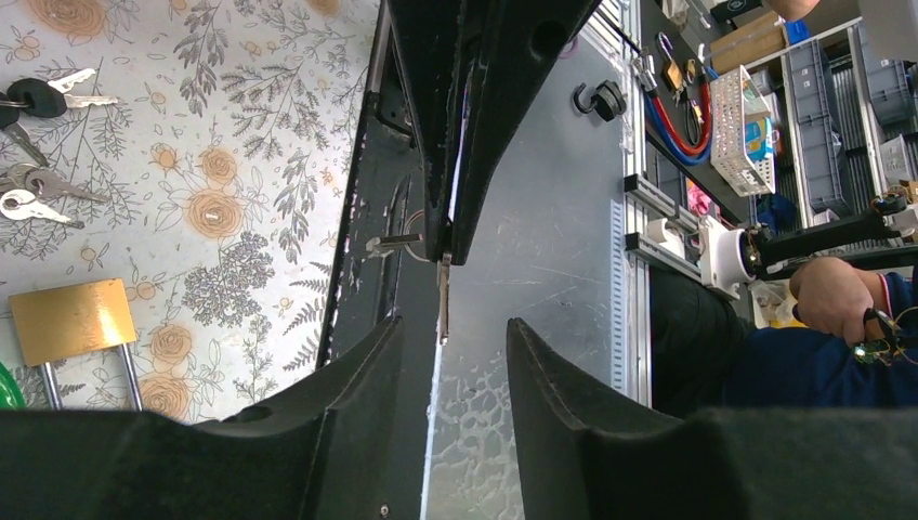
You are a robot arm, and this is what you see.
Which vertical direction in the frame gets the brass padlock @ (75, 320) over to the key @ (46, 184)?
up

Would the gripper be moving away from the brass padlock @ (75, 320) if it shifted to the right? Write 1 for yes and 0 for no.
1

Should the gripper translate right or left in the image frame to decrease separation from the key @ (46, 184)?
left

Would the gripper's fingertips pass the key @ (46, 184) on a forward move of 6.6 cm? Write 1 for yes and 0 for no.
0

